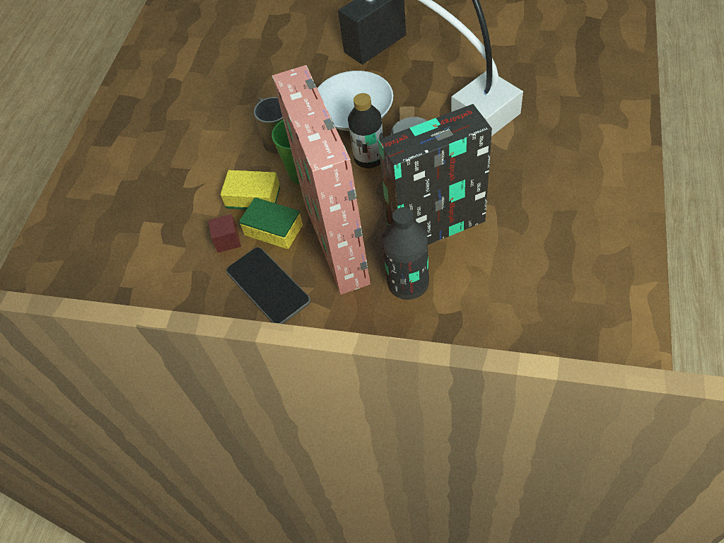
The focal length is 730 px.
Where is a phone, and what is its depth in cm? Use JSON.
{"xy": [268, 285], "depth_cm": 120.8}
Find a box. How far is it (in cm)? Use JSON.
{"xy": [439, 172], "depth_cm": 109.2}
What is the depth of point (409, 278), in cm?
112.5
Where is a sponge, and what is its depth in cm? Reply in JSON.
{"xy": [271, 223], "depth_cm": 124.0}
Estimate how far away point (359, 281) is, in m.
1.180
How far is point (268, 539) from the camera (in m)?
1.276
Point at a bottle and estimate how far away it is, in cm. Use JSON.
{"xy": [406, 255], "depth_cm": 107.4}
